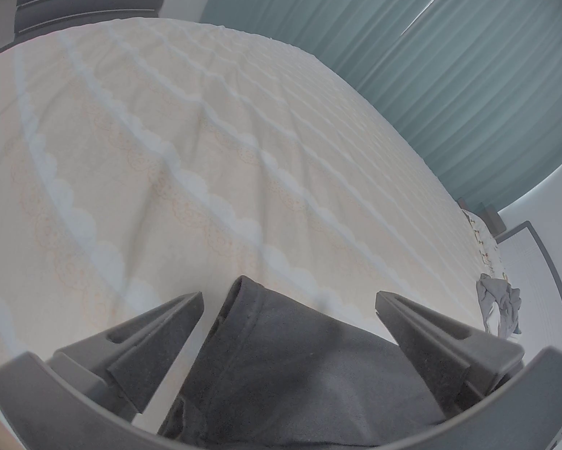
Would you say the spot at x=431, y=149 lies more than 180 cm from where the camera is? No.
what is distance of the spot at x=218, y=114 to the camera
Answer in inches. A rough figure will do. About 7 in.
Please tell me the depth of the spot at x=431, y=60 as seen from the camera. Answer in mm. About 730 mm.
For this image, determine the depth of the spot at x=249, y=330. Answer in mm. About 90 mm.
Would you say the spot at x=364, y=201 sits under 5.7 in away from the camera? No.
